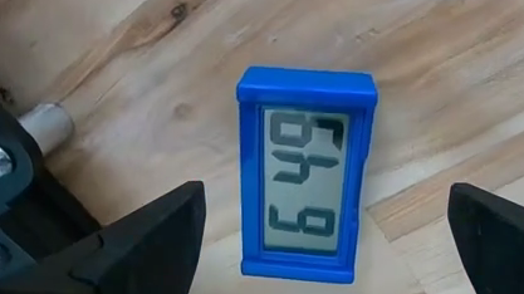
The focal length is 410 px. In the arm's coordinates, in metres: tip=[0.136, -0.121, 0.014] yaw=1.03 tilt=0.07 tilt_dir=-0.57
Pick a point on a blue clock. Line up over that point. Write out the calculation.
Blue clock: pixel (307, 108)
Where the gripper would land: (322, 195)
Gap right in the image: about -0.005 m
Gap up in the image: about 0.026 m
Image right, in the arm's axes = (cos(yaw), sin(yaw)) = (cos(1.03), sin(1.03)) = (0.515, 0.857)
Image up, in the arm's axes = (-sin(yaw), cos(yaw)) = (-0.857, 0.515)
Move = gap right * image right + gap up * image up = -0.005 * (0.515, 0.857) + 0.026 * (-0.857, 0.515) = (-0.025, 0.009) m
Target = tip + move = (0.136, -0.121) + (-0.025, 0.009) = (0.111, -0.112) m
Length of the move = sqrt((-0.025)^2 + 0.009^2) = 0.027 m
Lined up before the move (within 0.02 m)? 0.027 >= 0.02, so no
